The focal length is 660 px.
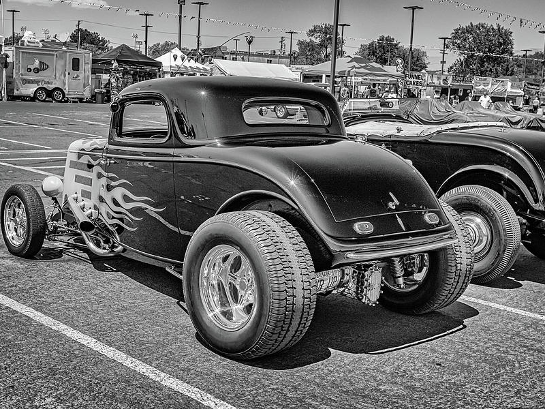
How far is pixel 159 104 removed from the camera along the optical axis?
501 cm

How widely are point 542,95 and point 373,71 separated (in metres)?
32.9

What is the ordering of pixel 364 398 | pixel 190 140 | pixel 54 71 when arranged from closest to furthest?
pixel 364 398, pixel 190 140, pixel 54 71

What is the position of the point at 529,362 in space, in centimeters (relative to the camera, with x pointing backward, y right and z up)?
(-406, 159, -97)

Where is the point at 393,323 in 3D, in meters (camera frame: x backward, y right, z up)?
(-4.71, 0.87, -0.85)

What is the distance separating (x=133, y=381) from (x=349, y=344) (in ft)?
4.76

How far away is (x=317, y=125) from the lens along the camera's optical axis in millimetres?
5225

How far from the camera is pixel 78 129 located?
69.3ft

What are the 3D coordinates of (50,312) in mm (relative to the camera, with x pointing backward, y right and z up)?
(-4562, -1552, -756)

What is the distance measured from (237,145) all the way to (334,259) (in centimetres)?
113

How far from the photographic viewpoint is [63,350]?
12.8 feet

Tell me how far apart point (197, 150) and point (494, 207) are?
2741 mm

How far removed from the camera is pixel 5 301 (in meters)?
4.72

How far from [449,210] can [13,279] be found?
11.4ft

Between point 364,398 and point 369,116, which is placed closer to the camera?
point 364,398

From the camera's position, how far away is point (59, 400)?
3273mm

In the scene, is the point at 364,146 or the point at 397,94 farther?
the point at 397,94

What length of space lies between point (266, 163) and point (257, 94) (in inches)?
38.9

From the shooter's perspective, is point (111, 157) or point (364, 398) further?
point (111, 157)

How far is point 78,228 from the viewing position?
19.4ft

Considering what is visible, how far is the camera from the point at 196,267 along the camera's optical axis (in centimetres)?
408

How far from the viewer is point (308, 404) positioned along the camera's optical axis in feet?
11.1

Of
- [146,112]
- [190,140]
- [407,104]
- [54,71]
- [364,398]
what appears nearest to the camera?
[364,398]
